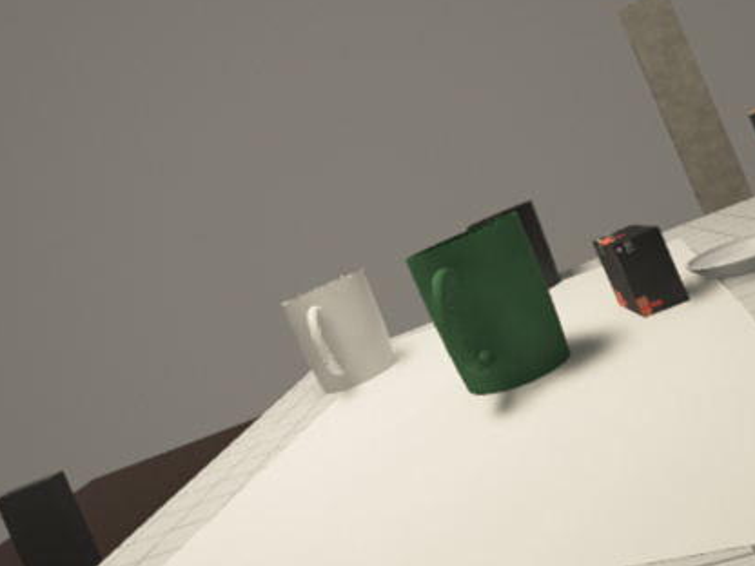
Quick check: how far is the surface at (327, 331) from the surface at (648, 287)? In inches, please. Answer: ~12 in.
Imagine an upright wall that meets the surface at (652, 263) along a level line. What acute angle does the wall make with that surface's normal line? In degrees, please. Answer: ~90°.
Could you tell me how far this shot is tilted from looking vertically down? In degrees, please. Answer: ~87°.
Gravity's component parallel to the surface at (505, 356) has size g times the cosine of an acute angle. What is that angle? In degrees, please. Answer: ~4°.
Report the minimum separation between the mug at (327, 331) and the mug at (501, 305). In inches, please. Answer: ~6 in.
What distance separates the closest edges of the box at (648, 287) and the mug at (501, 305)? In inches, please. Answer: ~2 in.
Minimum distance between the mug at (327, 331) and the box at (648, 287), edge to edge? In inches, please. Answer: ~9 in.
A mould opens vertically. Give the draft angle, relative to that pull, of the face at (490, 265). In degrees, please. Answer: ~0°.
